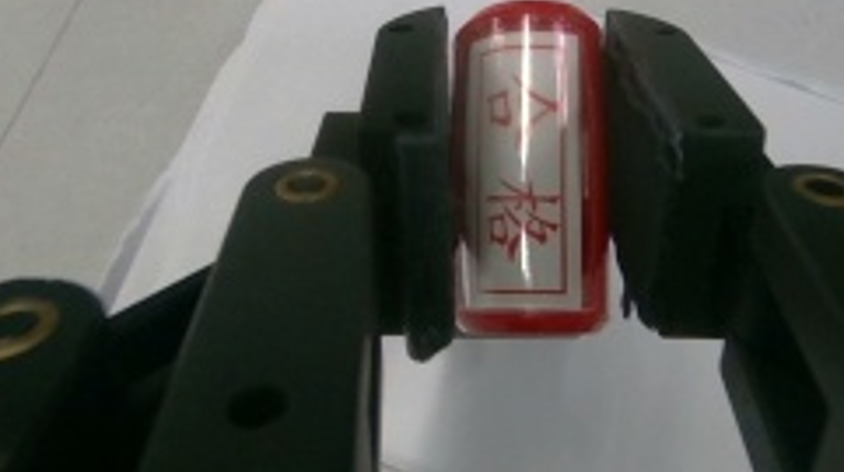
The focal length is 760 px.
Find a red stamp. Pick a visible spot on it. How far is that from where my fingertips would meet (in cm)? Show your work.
Where the fingertips would meet: at (506, 114), depth ~ 10.8 cm
Red stamp: at (530, 162), depth ~ 10.3 cm
Ahead = object depth - fingertip depth = 10.3 - 10.8 = -0.5 cm
Right of the fingertips ~ 0.3 cm
Down from the fingertips ~ 0.7 cm
Total distance = sqrt(ahead**2 + right**2 + down**2) = sqrt((-0.5)**2 + 0.3**2 + 0.7**2) = 0.9 cm
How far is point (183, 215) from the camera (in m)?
0.159
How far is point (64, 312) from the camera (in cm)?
6.3
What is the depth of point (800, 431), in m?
0.074
